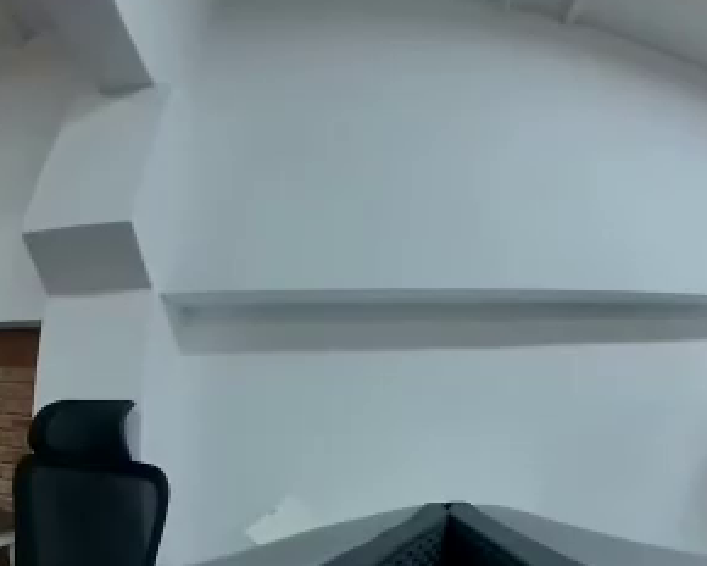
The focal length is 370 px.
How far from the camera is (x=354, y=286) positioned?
105.6 cm

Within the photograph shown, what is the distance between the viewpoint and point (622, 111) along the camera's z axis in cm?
134.7

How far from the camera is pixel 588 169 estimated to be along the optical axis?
1208 mm

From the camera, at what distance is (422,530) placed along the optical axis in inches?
3.38

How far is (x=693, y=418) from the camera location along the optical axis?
3.274 feet

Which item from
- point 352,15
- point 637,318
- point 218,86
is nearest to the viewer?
point 637,318

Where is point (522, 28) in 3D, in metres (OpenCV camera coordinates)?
(0.772, -1.304, 1.530)

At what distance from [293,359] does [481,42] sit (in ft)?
5.11

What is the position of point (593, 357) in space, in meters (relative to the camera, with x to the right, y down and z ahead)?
(0.848, 0.260, 1.111)

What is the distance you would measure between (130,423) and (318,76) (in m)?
1.31

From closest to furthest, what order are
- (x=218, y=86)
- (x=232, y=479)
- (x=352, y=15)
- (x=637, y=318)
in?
(x=232, y=479) < (x=637, y=318) < (x=218, y=86) < (x=352, y=15)

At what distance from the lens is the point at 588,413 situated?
1.04 m

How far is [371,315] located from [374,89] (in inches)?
33.53

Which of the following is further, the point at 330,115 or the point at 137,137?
the point at 330,115

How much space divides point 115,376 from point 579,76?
7.011 feet

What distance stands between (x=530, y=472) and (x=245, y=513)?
2.947 ft

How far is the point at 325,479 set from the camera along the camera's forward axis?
40.23 inches

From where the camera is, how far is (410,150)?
1226 mm

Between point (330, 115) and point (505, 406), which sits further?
point (330, 115)

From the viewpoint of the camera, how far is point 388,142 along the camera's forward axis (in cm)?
123.8

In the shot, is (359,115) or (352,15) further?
(352,15)

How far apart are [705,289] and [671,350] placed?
287mm

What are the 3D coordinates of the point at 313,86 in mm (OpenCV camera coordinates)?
(-171, -734, 1341)
